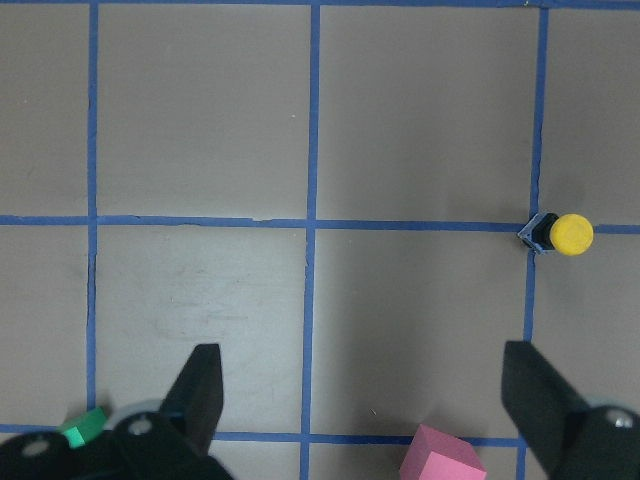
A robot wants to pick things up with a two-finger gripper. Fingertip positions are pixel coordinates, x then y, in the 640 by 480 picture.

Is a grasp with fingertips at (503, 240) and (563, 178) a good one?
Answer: No

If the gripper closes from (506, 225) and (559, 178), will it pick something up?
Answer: No

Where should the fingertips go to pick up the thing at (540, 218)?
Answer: [[555, 263], [561, 203]]

